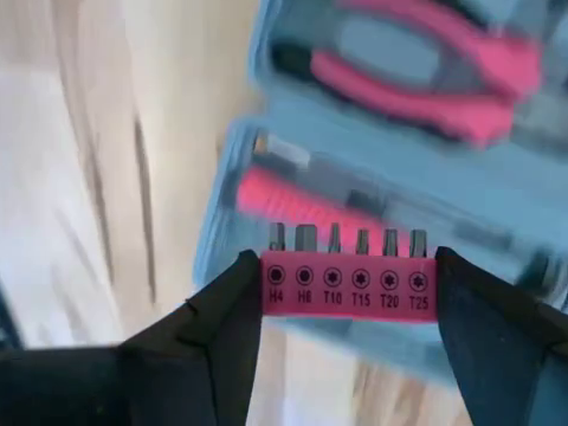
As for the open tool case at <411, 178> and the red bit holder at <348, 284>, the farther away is the open tool case.
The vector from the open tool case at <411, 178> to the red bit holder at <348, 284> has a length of 11 cm.
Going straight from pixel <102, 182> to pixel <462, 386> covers 23 cm.
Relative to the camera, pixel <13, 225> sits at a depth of 29 cm.
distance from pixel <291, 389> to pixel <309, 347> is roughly 5 cm
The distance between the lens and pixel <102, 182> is 25 cm.
